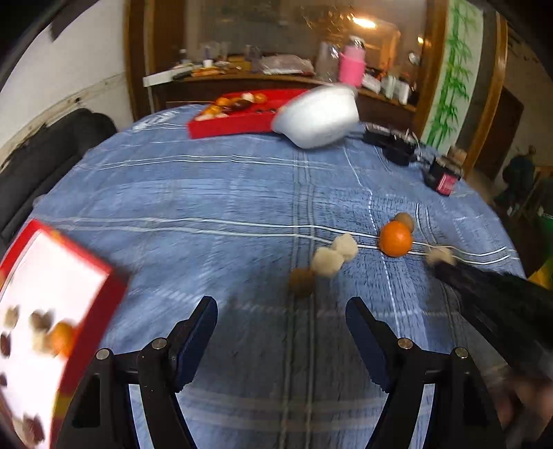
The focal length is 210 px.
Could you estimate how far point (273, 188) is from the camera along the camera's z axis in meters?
0.239

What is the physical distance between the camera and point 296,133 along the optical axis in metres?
0.270

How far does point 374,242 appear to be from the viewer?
197mm

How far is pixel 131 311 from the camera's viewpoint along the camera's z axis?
0.437 ft

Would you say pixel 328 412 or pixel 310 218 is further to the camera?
pixel 310 218

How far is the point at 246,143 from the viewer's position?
322mm

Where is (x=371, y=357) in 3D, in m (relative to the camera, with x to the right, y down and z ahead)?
(0.039, 0.047, 0.074)

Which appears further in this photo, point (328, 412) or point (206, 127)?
point (206, 127)

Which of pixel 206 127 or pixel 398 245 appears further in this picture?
pixel 206 127

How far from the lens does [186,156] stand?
289 mm

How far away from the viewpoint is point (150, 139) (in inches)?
13.42

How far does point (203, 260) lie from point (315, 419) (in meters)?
0.147

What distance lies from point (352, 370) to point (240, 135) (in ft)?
1.233

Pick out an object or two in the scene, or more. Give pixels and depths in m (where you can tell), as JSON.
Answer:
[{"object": "small brown fruit", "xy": [301, 282], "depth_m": 0.150}, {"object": "orange", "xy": [395, 238], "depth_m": 0.171}, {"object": "black sofa", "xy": [52, 145]}, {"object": "red-rimmed white tray", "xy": [86, 304]}]

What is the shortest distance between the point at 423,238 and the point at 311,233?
139mm

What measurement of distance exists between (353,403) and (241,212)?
0.193 metres

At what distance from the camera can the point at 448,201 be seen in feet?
0.873

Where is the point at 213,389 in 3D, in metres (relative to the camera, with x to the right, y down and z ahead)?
(-0.041, 0.091, 0.108)
